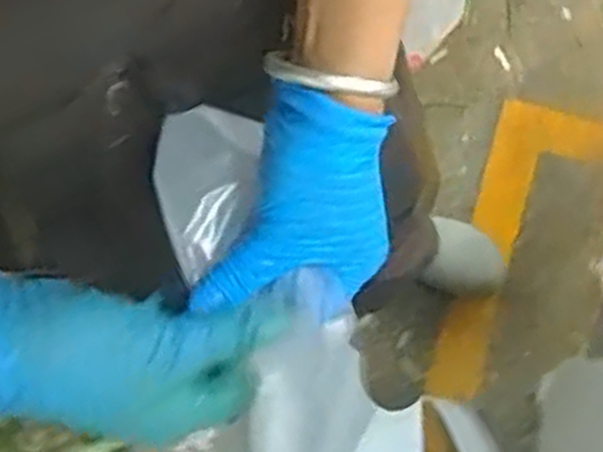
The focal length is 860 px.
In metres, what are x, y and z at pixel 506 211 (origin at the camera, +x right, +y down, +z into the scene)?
(0.331, -0.022, 1.380)

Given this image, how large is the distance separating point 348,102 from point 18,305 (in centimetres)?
16.3

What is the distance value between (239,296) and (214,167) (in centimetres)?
6.8

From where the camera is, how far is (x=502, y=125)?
56.34 inches

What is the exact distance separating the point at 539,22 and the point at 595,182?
0.32m

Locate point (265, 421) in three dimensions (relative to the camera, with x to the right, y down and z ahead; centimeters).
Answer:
(-1.5, 8.9, 42.5)

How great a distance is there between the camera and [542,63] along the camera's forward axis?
1451 mm

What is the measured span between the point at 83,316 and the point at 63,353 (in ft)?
0.06

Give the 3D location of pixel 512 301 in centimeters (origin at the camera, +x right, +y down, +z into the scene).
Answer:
(32.5, 11.6, 132.3)

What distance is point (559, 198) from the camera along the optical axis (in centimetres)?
136.8

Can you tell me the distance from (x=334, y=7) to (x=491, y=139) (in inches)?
42.59

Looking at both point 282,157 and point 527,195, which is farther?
point 527,195

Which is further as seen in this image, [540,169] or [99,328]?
[540,169]

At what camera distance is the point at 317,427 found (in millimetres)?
421

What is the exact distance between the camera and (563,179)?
4.519 feet

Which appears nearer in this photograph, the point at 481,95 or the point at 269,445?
the point at 269,445

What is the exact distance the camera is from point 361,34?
389mm

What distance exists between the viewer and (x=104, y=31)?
0.35 m

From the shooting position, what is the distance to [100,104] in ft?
1.42

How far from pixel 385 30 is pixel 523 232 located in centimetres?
102.9

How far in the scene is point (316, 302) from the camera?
0.43 m
